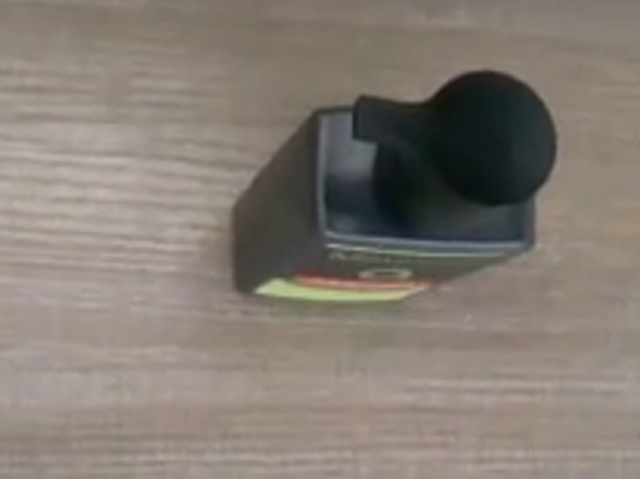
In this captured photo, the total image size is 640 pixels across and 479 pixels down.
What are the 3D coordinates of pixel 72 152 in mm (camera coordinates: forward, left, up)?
(335, 84, 29)

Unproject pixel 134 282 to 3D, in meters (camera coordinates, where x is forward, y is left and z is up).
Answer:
(0.333, 0.063, -0.015)

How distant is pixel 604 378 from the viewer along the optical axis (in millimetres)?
378

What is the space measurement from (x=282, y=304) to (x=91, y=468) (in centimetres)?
8.6

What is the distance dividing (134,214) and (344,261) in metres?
0.095

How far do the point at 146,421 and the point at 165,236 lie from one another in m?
0.063

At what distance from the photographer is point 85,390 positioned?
12.61 inches

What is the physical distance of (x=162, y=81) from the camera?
1.145ft

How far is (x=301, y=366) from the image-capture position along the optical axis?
345 millimetres

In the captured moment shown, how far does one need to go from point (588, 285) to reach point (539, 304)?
0.071 feet

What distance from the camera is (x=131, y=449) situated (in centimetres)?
32.1

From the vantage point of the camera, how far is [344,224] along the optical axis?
0.825 ft

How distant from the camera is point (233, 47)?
359 mm

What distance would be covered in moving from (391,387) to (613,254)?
102mm

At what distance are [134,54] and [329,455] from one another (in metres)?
0.153

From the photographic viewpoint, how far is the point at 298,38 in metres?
0.368

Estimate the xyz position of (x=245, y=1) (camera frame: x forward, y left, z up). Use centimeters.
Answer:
(36.4, 2.8, 8.3)

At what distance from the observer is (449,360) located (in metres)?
0.362
